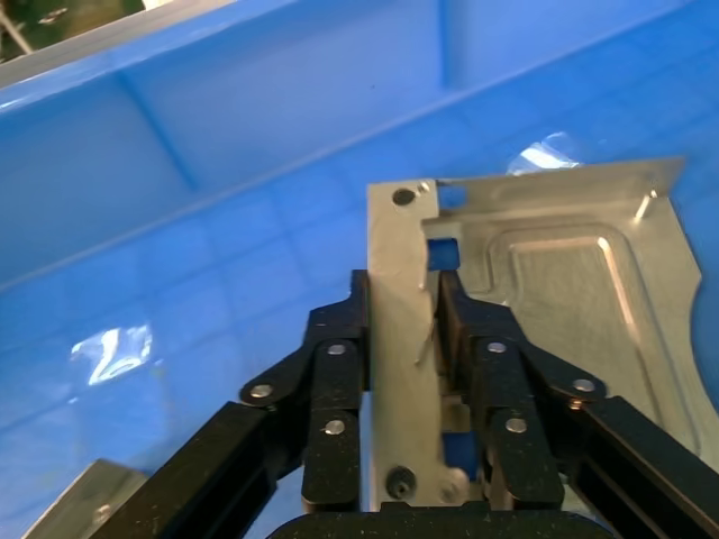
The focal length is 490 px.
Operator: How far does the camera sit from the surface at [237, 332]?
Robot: approximately 23.1 cm
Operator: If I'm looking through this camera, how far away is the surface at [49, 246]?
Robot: approximately 26.2 cm
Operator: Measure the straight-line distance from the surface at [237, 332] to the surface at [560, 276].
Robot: approximately 14.6 cm
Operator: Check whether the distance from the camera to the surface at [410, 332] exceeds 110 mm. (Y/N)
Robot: Y
